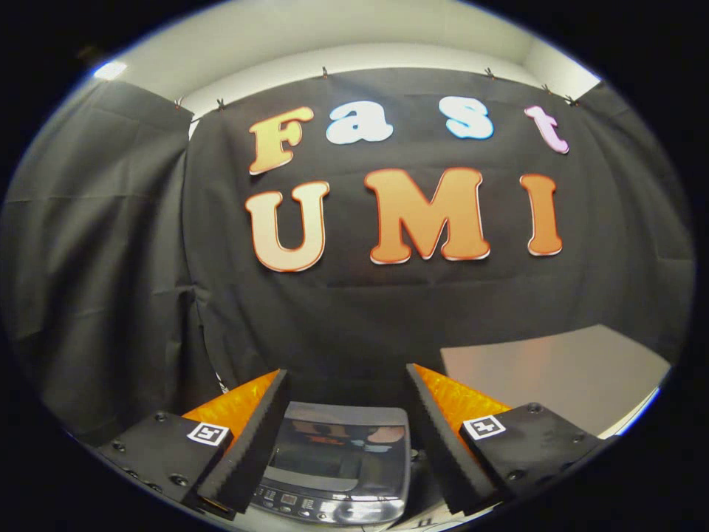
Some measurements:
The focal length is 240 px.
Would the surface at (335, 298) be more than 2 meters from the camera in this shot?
no
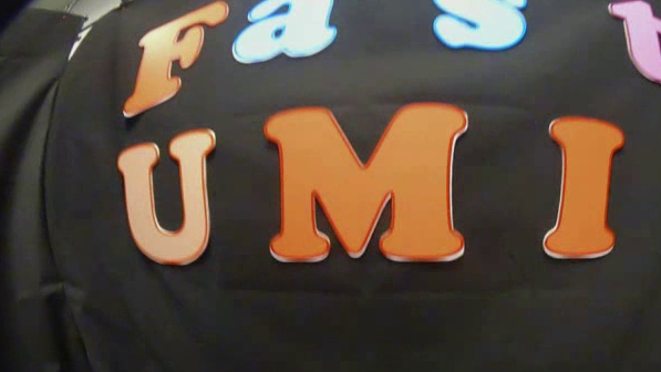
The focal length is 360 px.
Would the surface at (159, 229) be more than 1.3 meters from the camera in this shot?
no
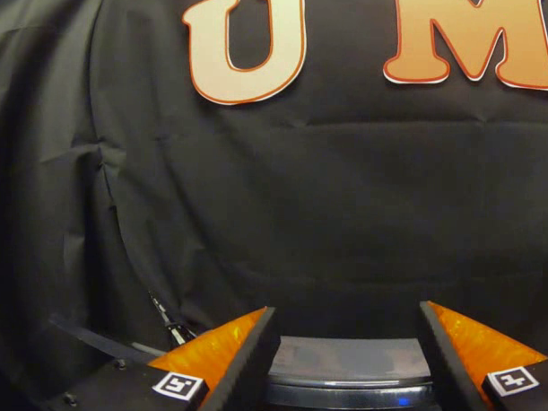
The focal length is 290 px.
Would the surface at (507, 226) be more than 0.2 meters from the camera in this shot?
yes
